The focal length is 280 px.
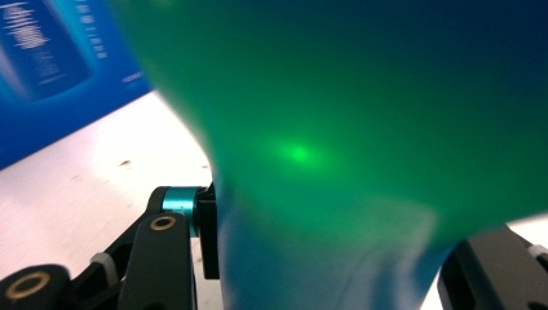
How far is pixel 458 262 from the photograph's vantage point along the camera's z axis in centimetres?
6.6

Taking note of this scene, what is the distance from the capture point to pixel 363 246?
0.06 metres

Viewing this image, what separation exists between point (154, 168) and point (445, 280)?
0.803 feet

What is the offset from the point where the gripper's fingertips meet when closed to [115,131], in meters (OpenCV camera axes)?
(-0.178, -0.032, 0.187)

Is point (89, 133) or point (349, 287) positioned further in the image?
point (89, 133)

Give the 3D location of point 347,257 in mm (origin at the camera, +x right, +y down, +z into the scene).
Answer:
(16, 23, 62)

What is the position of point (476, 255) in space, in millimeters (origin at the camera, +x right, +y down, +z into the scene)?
(44, 22, 61)

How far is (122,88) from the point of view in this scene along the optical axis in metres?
0.32

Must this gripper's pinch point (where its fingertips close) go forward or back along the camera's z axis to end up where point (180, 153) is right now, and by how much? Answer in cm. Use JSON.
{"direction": "forward", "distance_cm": 16.3}

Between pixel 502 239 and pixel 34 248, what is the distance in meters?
0.27

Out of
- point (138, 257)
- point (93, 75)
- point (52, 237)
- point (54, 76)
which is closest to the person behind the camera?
point (138, 257)

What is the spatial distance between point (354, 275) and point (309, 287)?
0.036 feet

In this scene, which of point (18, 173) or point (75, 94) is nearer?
point (18, 173)

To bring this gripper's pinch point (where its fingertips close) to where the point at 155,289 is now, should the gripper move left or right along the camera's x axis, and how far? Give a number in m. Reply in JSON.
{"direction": "left", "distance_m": 0.031}

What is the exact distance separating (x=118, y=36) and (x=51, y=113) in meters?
0.10

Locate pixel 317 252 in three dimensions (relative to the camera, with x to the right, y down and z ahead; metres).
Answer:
(0.010, 0.022, 0.063)

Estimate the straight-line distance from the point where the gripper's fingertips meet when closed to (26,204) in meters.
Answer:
0.24

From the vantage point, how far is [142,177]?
25.1 centimetres

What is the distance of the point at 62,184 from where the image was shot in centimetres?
24.5

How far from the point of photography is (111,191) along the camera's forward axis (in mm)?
239

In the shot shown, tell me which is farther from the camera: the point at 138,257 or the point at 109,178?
the point at 109,178

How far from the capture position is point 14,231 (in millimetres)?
210

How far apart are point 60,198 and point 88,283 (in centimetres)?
22.0

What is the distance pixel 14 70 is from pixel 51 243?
5.97 inches

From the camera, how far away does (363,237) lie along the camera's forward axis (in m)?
0.06

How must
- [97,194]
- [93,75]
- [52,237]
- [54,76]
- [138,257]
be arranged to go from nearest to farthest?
[138,257], [52,237], [97,194], [54,76], [93,75]

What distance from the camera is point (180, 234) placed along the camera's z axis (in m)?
0.07
